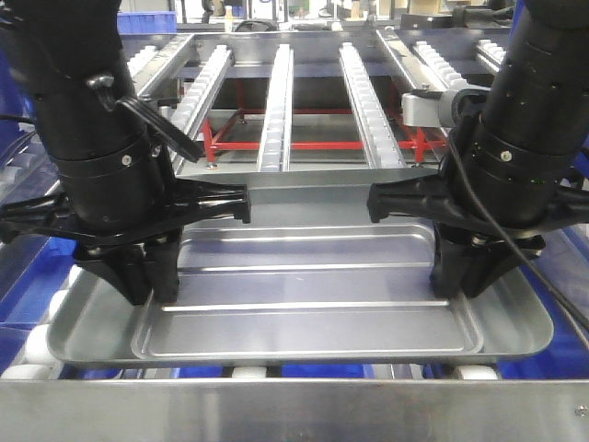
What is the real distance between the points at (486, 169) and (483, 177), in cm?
0.5
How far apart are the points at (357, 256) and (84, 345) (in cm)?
22.2
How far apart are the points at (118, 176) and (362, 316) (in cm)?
19.2
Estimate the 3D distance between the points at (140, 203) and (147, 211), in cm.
0.8
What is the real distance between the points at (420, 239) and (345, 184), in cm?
12.1
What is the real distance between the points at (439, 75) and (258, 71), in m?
0.435
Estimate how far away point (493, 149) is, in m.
0.257
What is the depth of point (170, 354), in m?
0.306
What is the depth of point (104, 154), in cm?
24.4
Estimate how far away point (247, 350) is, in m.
0.309
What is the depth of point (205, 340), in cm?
31.6
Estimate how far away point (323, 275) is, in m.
0.370
